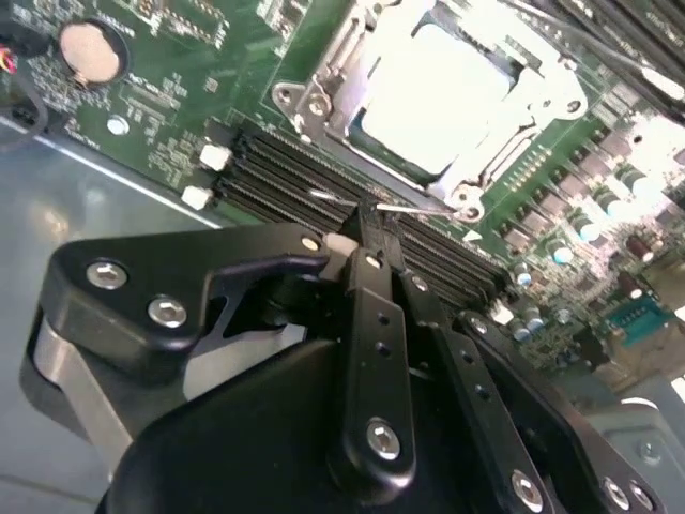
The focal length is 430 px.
(1) At what distance from the camera does the surface at (119, 141) appear? Round it.
Solution: Roughly 7 inches from the viewpoint.
(2) Range to the surface at (110, 181)? Round it.
Solution: Around 7 inches.
(3) What depth would a depth sensor at the camera report for the surface at (39, 73)? Round it.
Solution: It's 6 inches away.
(4) Depth estimate for the surface at (26, 375), please. Round it.
Solution: Roughly 3 inches from the viewpoint.
(5) distance from camera to the surface at (50, 114)? Round it.
Solution: 7 inches, roughly.
